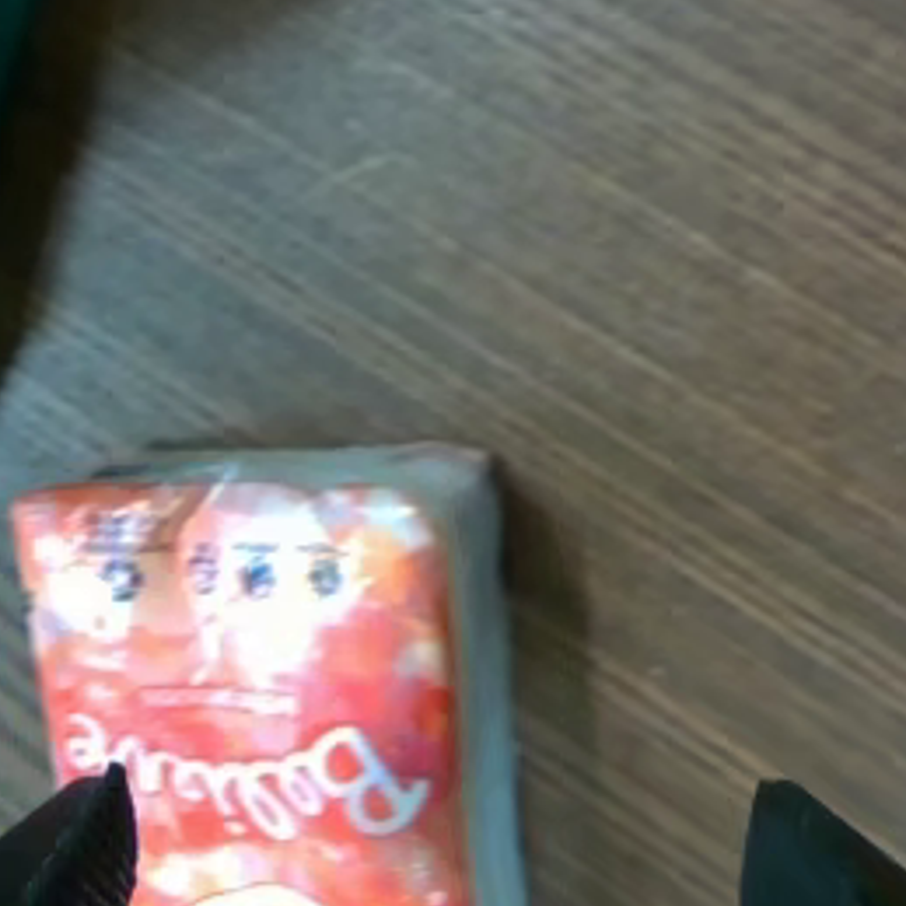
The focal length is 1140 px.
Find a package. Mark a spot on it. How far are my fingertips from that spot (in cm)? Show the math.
Where the fingertips would meet: at (434, 833), depth ~ 9.5 cm
Package: at (264, 589), depth ~ 12.0 cm
Ahead = object depth - fingertip depth = 12.0 - 9.5 = 2.5 cm
Right of the fingertips ~ -1.8 cm
Down from the fingertips ~ -1.7 cm
Distance = sqrt(ahead**2 + right**2 + down**2) = sqrt(2.5**2 + (-1.8)**2 + (-1.7)**2) = 3.5 cm
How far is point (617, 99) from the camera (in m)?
0.126
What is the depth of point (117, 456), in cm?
15.6
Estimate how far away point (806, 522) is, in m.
0.128
